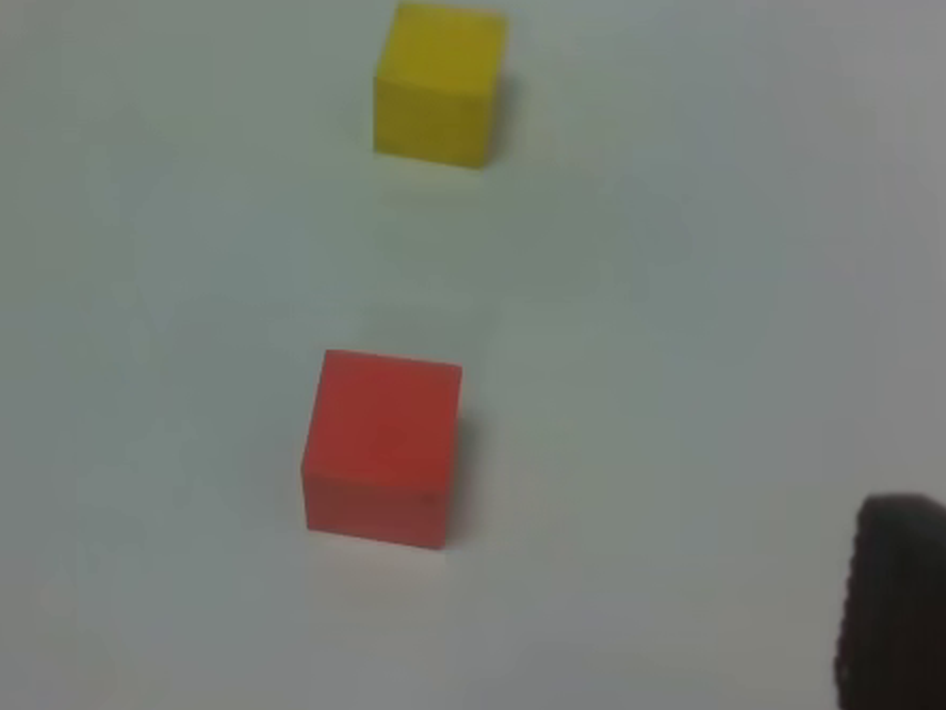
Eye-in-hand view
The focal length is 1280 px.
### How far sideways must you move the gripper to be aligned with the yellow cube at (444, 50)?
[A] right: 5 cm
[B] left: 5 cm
A

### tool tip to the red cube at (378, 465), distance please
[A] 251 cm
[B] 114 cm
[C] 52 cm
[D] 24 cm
D

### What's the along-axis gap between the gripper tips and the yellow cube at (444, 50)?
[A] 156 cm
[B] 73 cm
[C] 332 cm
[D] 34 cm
D

